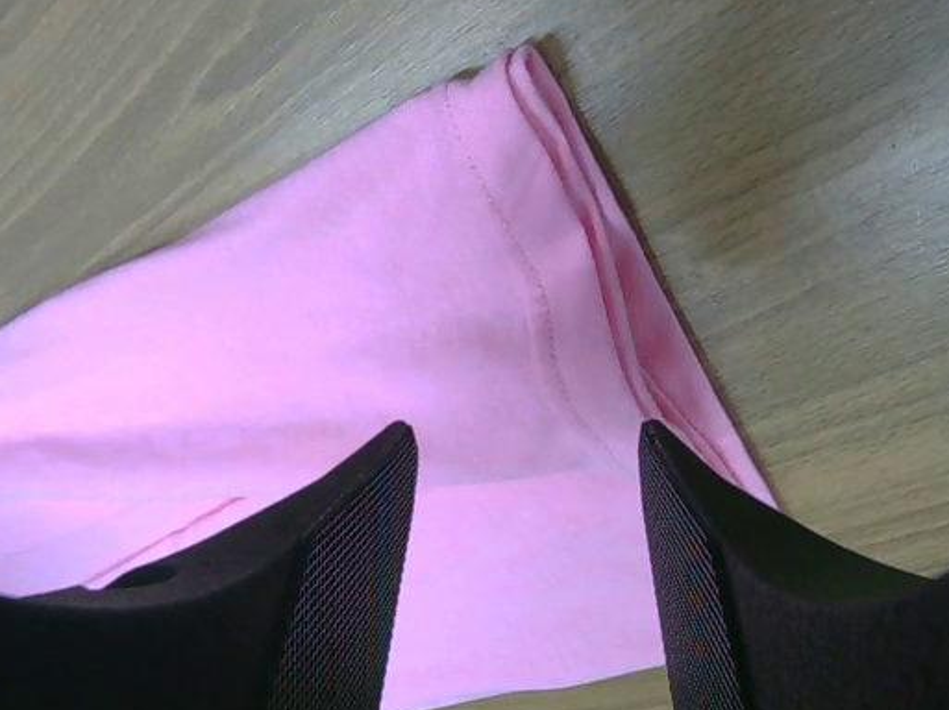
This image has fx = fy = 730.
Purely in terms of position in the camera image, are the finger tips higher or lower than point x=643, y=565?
higher
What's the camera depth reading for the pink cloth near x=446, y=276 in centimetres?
20.0 cm
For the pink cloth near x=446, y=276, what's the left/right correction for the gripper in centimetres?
2.3 cm left
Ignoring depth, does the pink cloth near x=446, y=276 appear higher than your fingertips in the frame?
yes
